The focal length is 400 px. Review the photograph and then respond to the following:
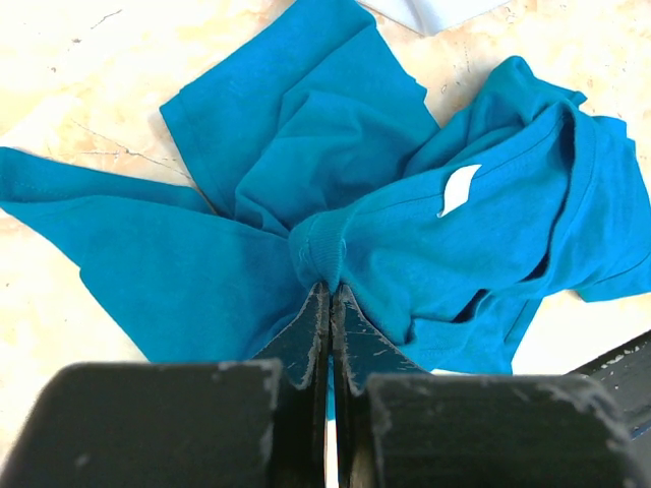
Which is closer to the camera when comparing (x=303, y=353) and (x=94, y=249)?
(x=303, y=353)

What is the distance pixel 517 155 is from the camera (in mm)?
224

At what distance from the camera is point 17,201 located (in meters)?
0.17

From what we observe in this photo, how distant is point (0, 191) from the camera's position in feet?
0.56

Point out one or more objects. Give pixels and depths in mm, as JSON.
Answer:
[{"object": "deep teal-blue short-sleeved t-shirt", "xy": [488, 234], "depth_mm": 224}, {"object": "small white label", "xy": [460, 190], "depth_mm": 213}]

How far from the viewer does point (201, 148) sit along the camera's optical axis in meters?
0.20

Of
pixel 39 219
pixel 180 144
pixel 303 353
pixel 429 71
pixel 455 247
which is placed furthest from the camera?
pixel 429 71

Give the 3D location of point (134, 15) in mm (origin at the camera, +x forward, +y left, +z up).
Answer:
(202, 101, 118)

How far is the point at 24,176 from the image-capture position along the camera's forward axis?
0.18 metres

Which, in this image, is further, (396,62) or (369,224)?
(396,62)

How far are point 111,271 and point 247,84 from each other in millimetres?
113

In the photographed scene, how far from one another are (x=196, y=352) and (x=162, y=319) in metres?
0.02

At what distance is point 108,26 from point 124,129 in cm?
5.2

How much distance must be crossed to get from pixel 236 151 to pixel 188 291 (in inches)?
2.92

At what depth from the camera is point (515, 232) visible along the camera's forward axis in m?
0.23

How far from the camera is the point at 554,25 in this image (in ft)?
1.00

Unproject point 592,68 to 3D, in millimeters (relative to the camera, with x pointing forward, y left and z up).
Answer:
(318, -212, 143)

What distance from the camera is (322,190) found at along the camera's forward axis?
0.663 feet
